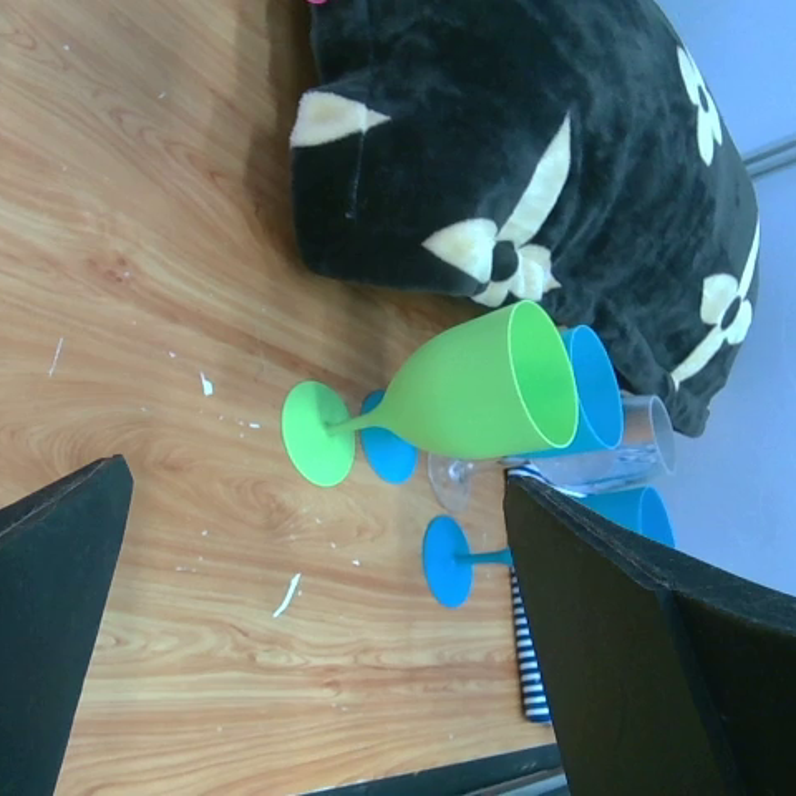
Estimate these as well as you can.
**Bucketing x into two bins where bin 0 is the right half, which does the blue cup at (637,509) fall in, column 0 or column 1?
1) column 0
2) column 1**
1) column 0

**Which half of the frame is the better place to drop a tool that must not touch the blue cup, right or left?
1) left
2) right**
1) left

